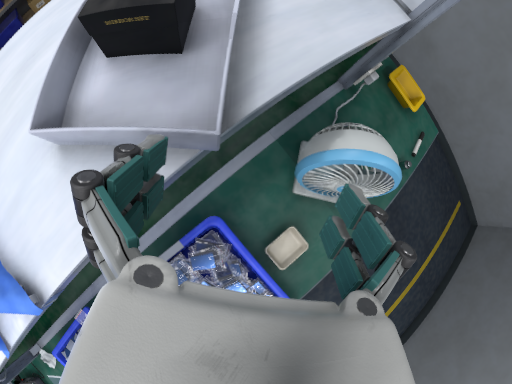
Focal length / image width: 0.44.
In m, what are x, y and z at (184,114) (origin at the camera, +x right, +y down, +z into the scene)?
(-0.073, -0.079, 0.210)

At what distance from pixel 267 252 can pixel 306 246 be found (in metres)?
0.11

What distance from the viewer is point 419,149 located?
0.71 meters

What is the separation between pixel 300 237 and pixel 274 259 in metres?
0.09

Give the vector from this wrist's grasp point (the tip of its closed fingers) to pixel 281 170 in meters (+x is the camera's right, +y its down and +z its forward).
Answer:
(0.072, -0.057, 0.451)

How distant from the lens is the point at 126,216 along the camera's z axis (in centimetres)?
10.0

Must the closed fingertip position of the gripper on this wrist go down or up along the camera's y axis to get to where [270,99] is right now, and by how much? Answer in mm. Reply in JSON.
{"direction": "up", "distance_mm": 101}

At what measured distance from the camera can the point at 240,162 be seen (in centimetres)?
58.1

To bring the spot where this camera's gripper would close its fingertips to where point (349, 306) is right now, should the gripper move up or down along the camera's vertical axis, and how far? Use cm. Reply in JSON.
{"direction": "down", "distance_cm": 3.4}

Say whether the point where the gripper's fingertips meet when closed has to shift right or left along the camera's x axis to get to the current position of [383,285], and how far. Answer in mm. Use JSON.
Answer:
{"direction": "right", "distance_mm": 50}

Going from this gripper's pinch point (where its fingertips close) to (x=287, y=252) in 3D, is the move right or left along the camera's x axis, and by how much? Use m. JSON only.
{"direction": "right", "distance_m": 0.089}

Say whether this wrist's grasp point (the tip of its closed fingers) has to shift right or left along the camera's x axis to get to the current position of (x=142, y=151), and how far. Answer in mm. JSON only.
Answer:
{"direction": "left", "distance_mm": 57}

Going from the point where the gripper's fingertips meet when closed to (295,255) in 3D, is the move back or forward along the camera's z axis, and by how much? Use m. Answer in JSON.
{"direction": "forward", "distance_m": 0.430}

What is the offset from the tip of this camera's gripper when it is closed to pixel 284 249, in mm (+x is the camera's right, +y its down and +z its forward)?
(80, 158, 441)

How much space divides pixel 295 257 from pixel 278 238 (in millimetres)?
74

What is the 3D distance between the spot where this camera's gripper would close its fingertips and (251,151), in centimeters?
45.1

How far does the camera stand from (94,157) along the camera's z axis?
19.4 cm

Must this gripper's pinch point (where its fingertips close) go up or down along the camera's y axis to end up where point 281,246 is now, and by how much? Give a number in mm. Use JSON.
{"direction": "down", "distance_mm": 149}

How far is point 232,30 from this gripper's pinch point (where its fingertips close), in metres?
0.14

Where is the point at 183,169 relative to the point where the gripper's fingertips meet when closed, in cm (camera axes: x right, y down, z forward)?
(-7.8, -2.4, 8.9)
